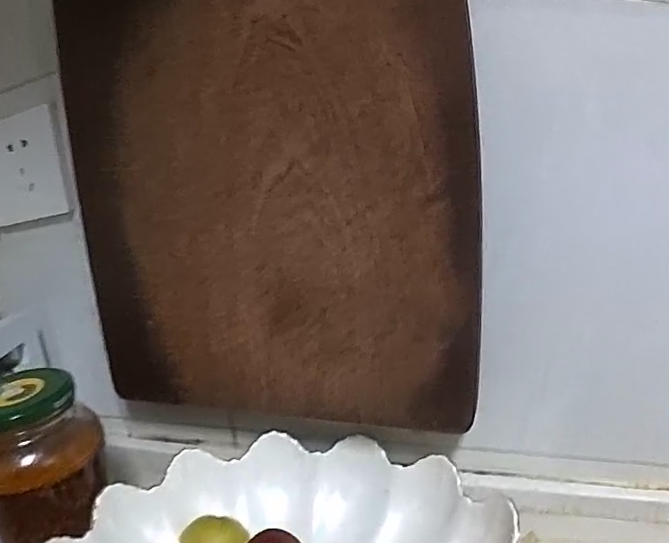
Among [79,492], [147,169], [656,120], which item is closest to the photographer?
[656,120]

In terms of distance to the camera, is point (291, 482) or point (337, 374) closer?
point (337, 374)

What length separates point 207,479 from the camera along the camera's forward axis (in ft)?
1.255

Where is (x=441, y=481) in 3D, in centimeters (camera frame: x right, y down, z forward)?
(7.1, 13.1, 35.9)

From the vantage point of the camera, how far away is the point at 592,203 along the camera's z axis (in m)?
0.328

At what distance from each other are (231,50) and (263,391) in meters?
0.219

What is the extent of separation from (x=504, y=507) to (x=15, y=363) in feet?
1.262

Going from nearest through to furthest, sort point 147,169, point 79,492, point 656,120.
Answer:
point 656,120 < point 79,492 < point 147,169

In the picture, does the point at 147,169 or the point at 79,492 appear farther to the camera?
the point at 147,169

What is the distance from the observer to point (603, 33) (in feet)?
0.982

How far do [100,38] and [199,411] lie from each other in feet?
0.950

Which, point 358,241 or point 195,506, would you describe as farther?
point 195,506

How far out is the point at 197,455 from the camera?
38.7 centimetres

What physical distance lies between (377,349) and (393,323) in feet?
0.064

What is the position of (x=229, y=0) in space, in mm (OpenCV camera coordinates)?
(-55, -166, 327)

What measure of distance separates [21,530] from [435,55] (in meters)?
0.376

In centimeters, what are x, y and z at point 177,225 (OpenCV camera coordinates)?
(-9.9, -3.2, 37.4)

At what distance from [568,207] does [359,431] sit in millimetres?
210

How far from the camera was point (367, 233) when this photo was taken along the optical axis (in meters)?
0.341

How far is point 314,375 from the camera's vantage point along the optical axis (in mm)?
371

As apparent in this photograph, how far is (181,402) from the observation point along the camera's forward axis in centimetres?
41.0

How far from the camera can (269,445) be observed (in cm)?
40.1

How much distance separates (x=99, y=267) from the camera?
0.400 metres
